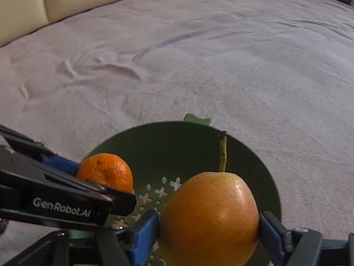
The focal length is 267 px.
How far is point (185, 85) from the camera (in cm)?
48.1
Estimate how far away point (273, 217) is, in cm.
12.5
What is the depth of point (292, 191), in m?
0.33
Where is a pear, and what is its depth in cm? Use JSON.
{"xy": [209, 227], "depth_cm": 11.8}
